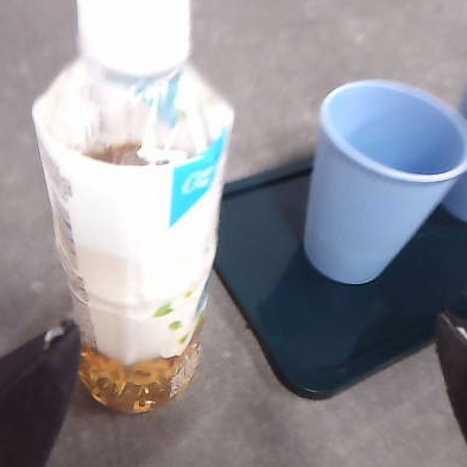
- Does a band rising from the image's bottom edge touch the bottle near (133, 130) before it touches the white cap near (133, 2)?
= yes
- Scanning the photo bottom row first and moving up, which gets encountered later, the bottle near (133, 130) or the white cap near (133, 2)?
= the white cap
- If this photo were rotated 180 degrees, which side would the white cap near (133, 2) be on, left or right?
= right
